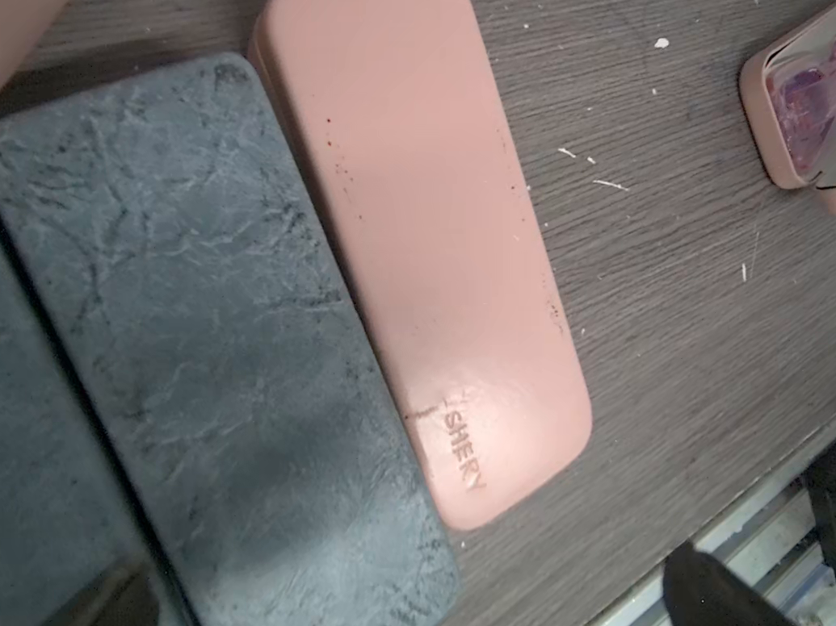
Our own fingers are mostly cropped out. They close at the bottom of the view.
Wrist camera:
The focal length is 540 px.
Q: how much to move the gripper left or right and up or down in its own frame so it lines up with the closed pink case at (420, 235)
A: Right: 0.6 cm, then up: 2.9 cm
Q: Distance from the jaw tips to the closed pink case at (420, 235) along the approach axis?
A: Around 8.4 cm
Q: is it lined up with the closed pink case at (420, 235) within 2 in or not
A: Yes
